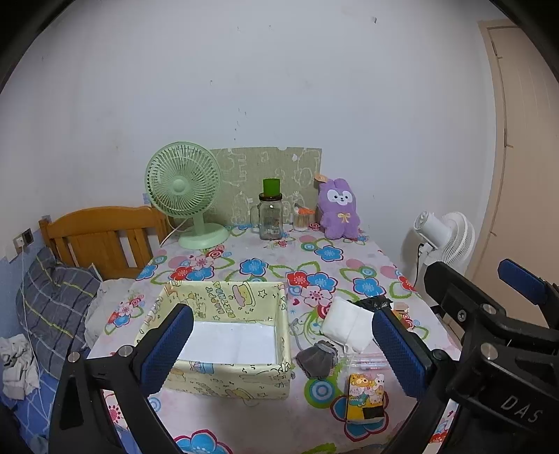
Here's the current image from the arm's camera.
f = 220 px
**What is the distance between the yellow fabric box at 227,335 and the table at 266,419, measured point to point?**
6.3 in

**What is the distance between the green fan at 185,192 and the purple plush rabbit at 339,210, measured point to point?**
18.6 in

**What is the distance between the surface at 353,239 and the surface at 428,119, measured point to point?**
25.7 in

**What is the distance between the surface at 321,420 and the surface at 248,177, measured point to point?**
28.7 in

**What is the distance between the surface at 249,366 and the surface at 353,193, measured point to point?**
27.3 in

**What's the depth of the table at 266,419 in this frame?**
8.5 in

